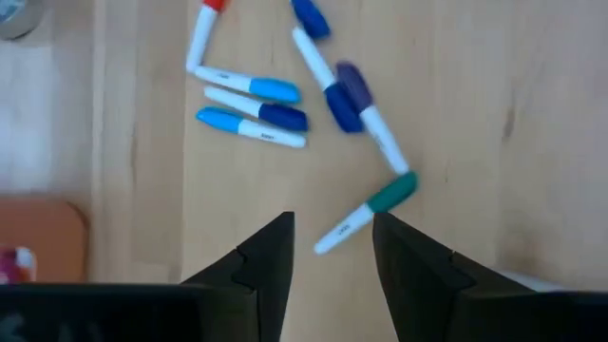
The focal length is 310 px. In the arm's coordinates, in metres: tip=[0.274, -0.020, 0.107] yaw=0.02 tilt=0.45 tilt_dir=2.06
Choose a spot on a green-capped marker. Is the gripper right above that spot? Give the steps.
Green-capped marker: at (366, 211)
Where the gripper would land: (355, 208)
Gap right in the image ~ 0.007 m
Gap up in the image ~ -0.002 m
Image right, in the arm's axes = (cos(yaw), sin(yaw)) = (cos(0.02), sin(0.02)) = (1.000, 0.020)
Image up, in the arm's axes = (-sin(yaw), cos(yaw)) = (-0.020, 1.000)
Move = gap right * image right + gap up * image up = 0.007 * (1.000, 0.020) + (-0.002) * (-0.020, 1.000) = (0.007, -0.002) m
Target = tip + move = (0.274, -0.020) + (0.007, -0.002) = (0.281, -0.022) m
Length of the move = sqrt(0.007**2 + (-0.002)**2) = 0.007 m
Lined up (within 0.02 m)? 0.007 < 0.02, so yes
